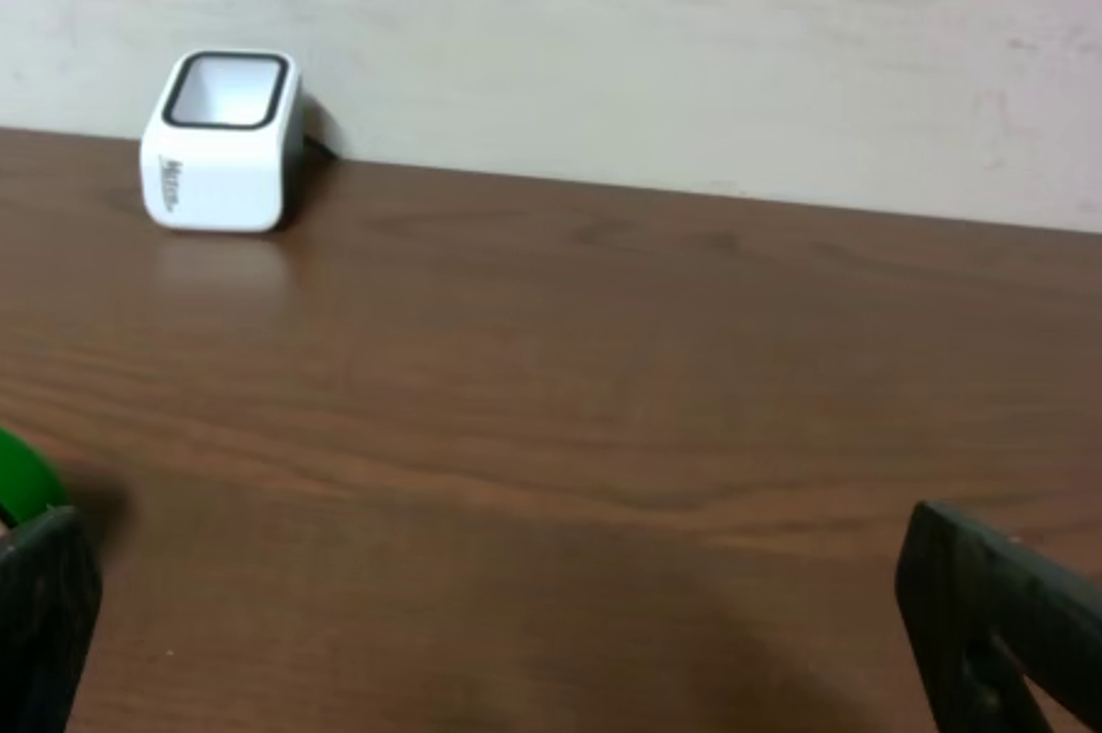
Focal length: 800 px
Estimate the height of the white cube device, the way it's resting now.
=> ~8.5 centimeters.
